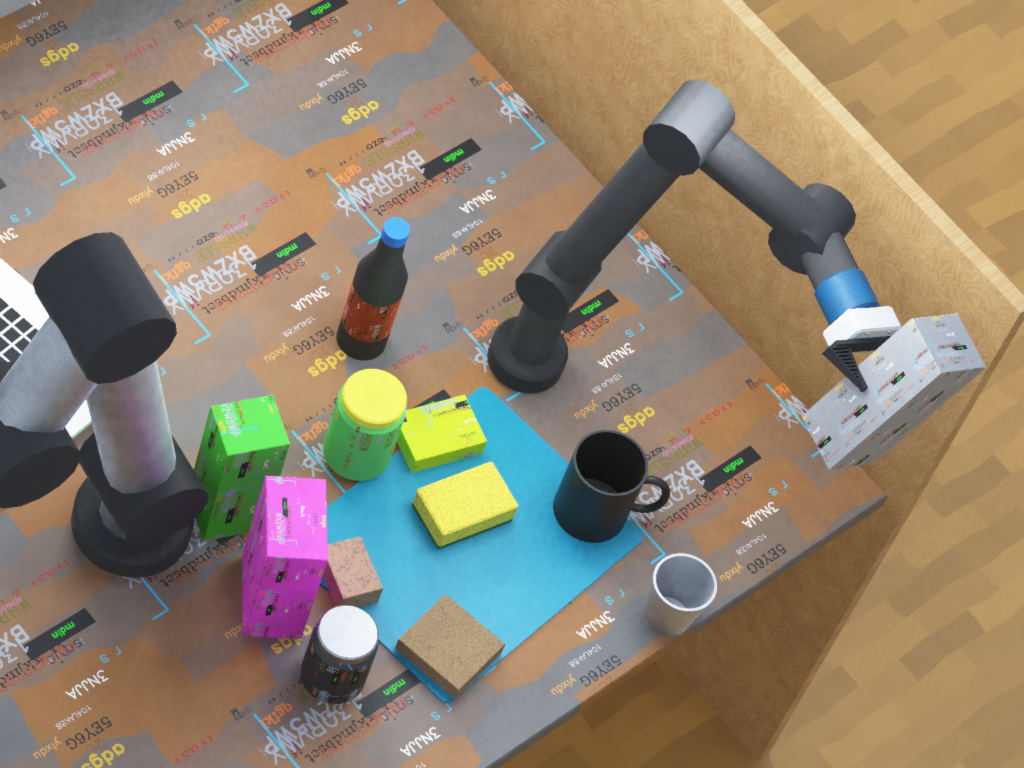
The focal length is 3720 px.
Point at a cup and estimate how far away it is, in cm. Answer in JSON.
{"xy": [679, 593], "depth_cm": 425.2}
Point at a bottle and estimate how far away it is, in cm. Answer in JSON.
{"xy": [375, 295], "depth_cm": 423.9}
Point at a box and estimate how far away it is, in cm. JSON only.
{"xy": [238, 463], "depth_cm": 404.6}
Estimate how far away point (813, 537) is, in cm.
435.1
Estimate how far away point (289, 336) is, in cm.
434.8
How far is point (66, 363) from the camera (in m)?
3.699
